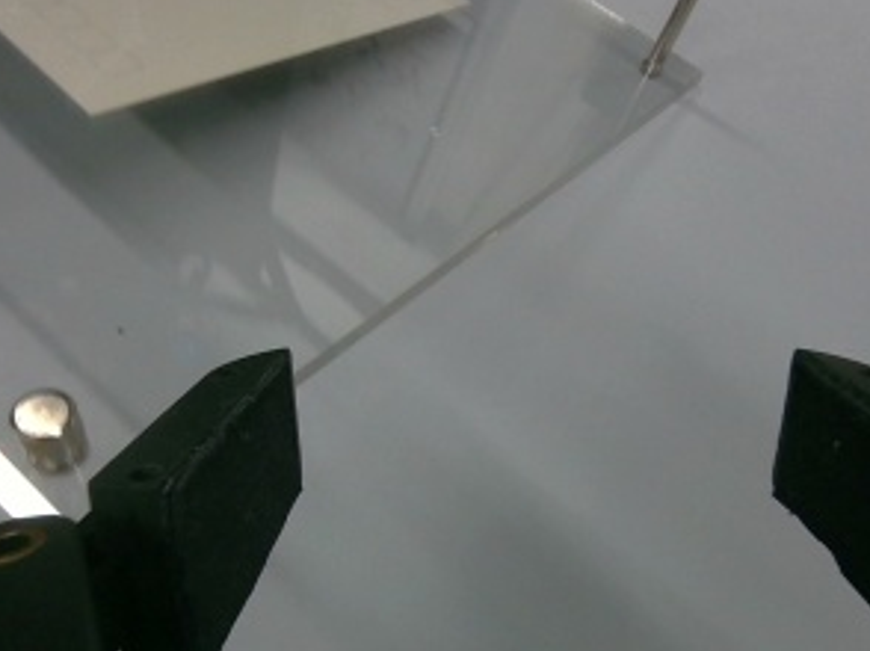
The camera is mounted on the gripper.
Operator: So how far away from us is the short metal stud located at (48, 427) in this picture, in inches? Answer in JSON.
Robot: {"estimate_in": 4.9}
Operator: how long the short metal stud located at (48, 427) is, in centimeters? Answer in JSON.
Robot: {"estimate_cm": 1.7}
